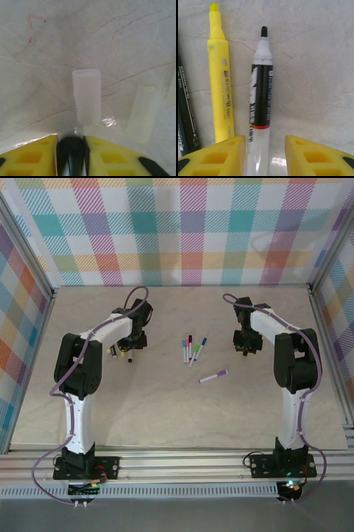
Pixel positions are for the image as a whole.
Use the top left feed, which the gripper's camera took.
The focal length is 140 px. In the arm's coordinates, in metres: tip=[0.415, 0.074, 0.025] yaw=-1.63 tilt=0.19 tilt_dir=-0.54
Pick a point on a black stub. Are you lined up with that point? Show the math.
Black stub: pixel (70, 155)
Going straight down, the gripper lands at: (71, 142)
Gap right in the picture ~ -0.001 m
Gap up in the picture ~ -0.001 m
Picture right, in the arm's axes = (cos(yaw), sin(yaw)) = (cos(-1.63), sin(-1.63)) = (-0.059, -0.998)
Picture up, in the arm's axes = (-sin(yaw), cos(yaw)) = (0.998, -0.059)
Move = gap right * picture right + gap up * picture up = -0.001 * (-0.059, -0.998) + (-0.001) * (0.998, -0.059) = (-0.001, 0.001) m
New position = tip + move = (0.415, 0.074) + (-0.001, 0.001) = (0.414, 0.075) m
Length of the move = sqrt((-0.001)**2 + 0.001**2) = 0.001 m
Lined up (within 0.02 m)? 0.001 < 0.02, so yes
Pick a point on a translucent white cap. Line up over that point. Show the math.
Translucent white cap: pixel (86, 96)
Going straight down, the gripper lands at: (71, 142)
Gap right in the picture ~ 0.011 m
Gap up in the picture ~ 0.029 m
Picture right, in the arm's axes = (cos(yaw), sin(yaw)) = (cos(-1.63), sin(-1.63)) = (-0.059, -0.998)
Picture up, in the arm's axes = (-sin(yaw), cos(yaw)) = (0.998, -0.059)
Move = gap right * picture right + gap up * picture up = 0.011 * (-0.059, -0.998) + 0.029 * (0.998, -0.059) = (0.028, -0.013) m
New position = tip + move = (0.415, 0.074) + (0.028, -0.013) = (0.443, 0.061) m
Length of the move = sqrt(0.028**2 + (-0.013)**2) = 0.031 m
Lined up before the move (within 0.02 m)? 0.031 >= 0.02, so no
